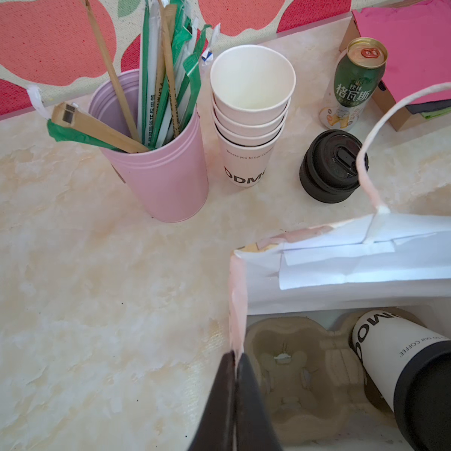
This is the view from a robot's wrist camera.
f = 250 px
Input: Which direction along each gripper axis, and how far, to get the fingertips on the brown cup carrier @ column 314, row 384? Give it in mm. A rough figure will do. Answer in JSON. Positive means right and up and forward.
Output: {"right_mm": 91, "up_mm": -190, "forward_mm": 112}
